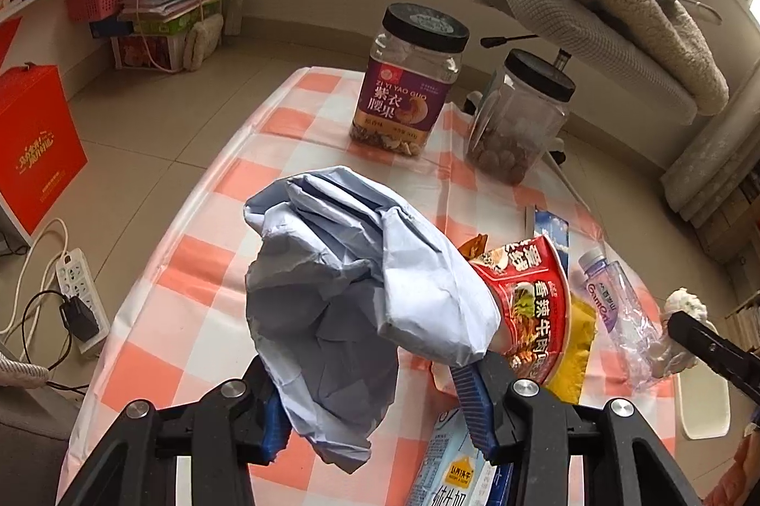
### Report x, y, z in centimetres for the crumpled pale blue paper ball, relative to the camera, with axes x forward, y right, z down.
(8.8, -0.7, 1.4)

